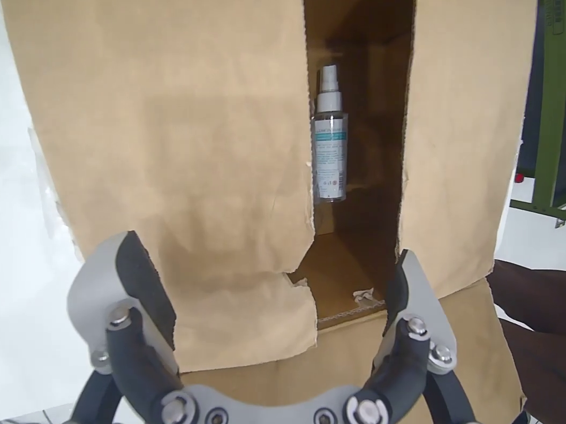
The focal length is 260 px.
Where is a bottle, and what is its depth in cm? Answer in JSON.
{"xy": [329, 122], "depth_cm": 26.5}
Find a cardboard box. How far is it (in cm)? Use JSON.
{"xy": [167, 77], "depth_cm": 11.3}
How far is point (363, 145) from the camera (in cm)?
32.3
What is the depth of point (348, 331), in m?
0.19
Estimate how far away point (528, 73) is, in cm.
16.8
